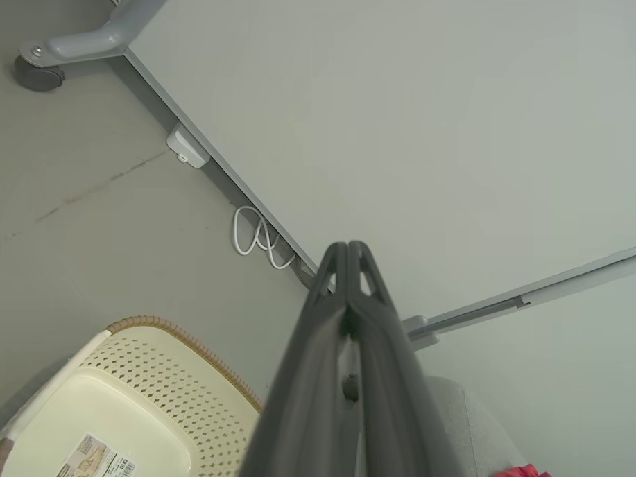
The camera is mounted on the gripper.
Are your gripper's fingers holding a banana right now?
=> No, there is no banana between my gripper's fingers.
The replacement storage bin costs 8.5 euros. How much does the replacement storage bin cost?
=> It costs 8.5 euros.
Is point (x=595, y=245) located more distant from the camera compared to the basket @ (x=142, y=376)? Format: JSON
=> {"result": true}
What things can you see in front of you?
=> I can see a cream basket with a label, a white panel on a wheeled frame, a white cable and a small part of something red.
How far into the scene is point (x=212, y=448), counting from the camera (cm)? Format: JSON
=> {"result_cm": 52.9}
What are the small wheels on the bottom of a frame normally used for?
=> They let the frame be rolled easily from place to place.
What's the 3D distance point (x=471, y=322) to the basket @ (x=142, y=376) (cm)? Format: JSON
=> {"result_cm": 80.1}
